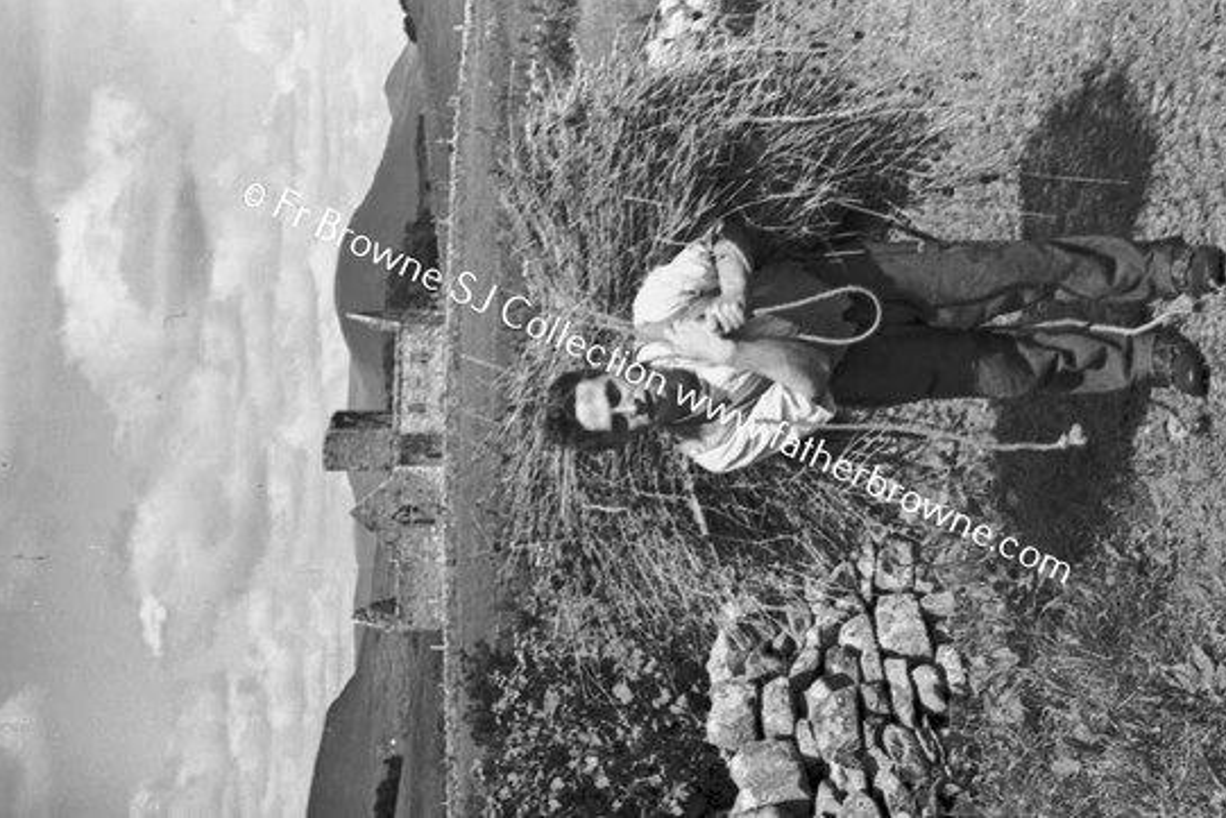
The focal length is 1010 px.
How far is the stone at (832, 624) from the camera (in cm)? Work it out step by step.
Opposite edges: (846, 607), (821, 647)
True size ≈ 22.4 cm
Apparent size = √((846 - 821)² + (647 - 607)²) = 47 px
Distance from the camera = focal length · true size / apparent size = 1010 · 22.4 / 47 = 481.4 cm
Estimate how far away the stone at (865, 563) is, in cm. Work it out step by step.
Opposite edges: (869, 540), (865, 579)
True size ≈ 19.1 cm
Apparent size = √((869 - 865)² + (579 - 540)²) = 39 px
Distance from the camera = focal length · true size / apparent size = 1010 · 19.1 / 39 = 494.6 cm
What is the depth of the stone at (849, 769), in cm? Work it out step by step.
Opposite edges: (848, 750), (848, 793)
True size ≈ 19.0 cm
Apparent size = 793 - 750 = 43 px
Distance from the camera = focal length · true size / apparent size = 1010 · 19.0 / 43 = 446.3 cm
